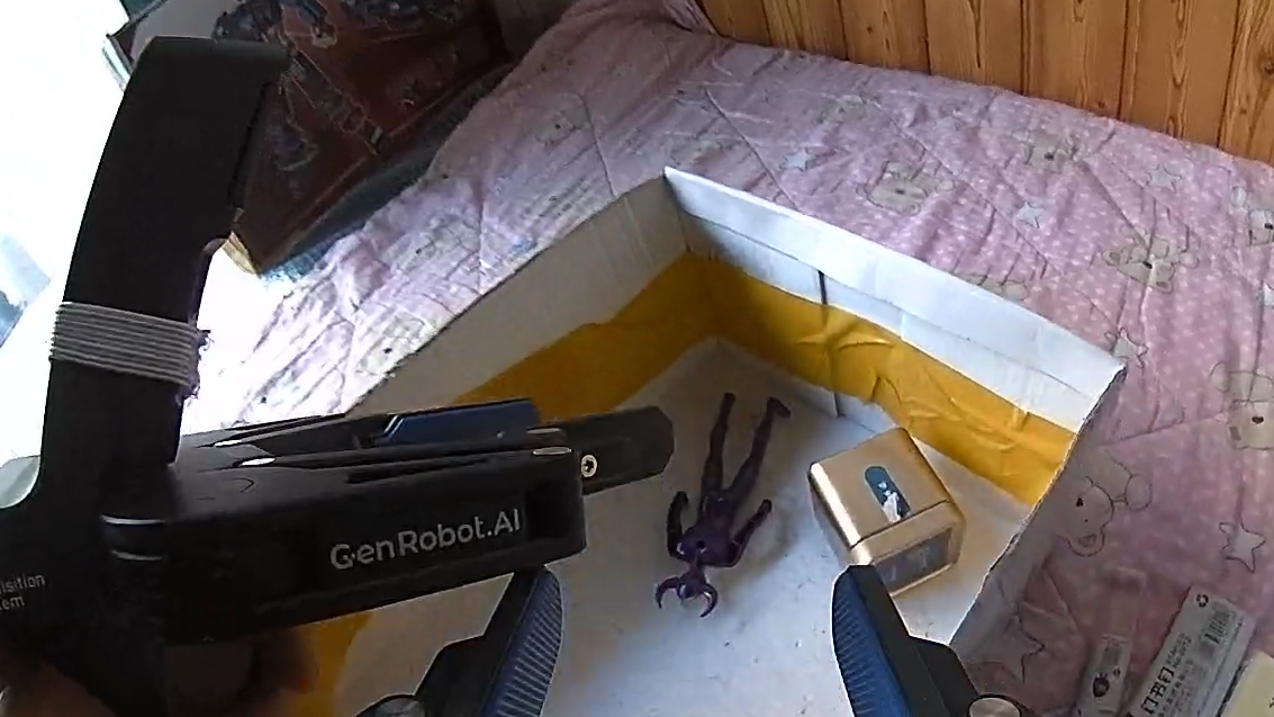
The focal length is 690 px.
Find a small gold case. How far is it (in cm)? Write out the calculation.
Position in the image: (885, 510)
Edges: (831, 540), (942, 484)
Apparent span = sqrt((942 - 831)^2 + (540 - 484)^2) = 124 px
Actual span: about 4.9 cm
Distance from the camera = focal length * actual span / apparent span = 690 * 4.9 / 124 = 27.3 cm
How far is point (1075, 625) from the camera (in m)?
0.251
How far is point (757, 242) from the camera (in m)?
0.290
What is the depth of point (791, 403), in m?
0.357
